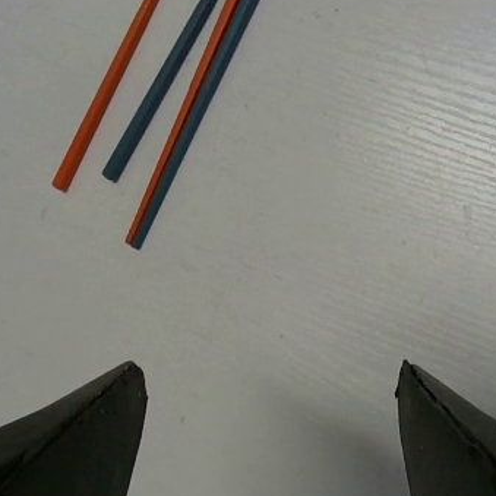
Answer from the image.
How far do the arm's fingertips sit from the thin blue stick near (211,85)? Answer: Distance from the claw tips to the thin blue stick near (211,85) is estimated at 18 centimeters.
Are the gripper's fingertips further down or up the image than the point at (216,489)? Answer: In the image, the gripper's fingertips appear further up.
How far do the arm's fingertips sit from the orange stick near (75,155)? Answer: Distance from the claw tips to the orange stick near (75,155) is estimated at 22 centimeters.
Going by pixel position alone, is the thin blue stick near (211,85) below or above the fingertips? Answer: The thin blue stick near (211,85) appears above the fingertips in the image.
